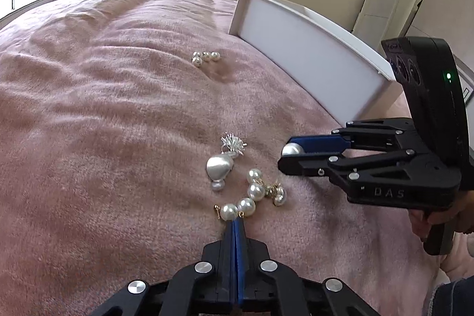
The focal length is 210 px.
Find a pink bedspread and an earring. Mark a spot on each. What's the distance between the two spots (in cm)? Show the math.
Pink bedspread: pixel (89, 126), depth: about 11.4 cm
Earring: pixel (220, 165), depth: about 14.1 cm
Offset across the image: about 9.0 cm
Depth offset = 14.1 - 11.4 = 2.7 cm
Total distance = sqrt(offset across the image^2 + depth offset^2) = sqrt(9.0^2 + 2.7^2) = 9.4 cm
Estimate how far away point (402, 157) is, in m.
0.107
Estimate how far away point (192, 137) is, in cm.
14.8
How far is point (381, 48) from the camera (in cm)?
130.3
